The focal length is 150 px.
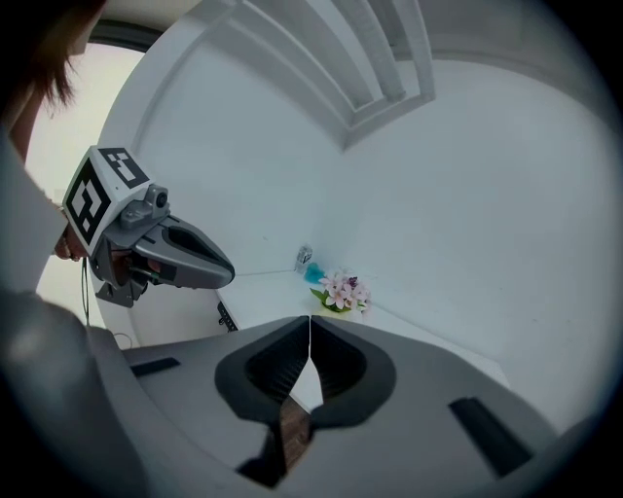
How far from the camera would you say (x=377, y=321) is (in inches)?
21.60

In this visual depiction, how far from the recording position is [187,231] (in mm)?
141

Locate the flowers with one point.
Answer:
(340, 291)

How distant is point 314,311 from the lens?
0.522 m

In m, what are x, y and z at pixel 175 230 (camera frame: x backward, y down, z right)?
(-0.128, -0.018, -0.151)

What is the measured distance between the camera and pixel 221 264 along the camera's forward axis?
0.142m

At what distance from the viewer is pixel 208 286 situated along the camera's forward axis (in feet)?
0.425

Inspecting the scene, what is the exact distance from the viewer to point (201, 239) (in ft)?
0.507

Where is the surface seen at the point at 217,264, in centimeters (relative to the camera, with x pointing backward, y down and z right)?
(-13.7, 1.8, -9.8)

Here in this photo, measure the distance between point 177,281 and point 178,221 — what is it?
0.083 meters

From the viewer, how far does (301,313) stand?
19.29 inches

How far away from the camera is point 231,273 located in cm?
14.6
